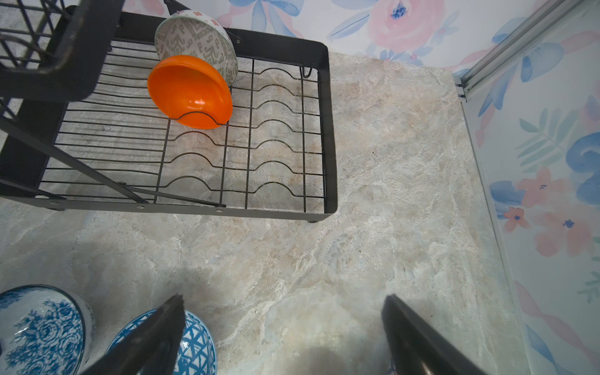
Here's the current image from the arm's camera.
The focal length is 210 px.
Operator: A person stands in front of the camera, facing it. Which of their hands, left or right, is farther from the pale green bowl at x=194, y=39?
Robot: Left
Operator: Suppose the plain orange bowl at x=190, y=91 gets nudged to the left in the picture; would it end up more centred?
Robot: No
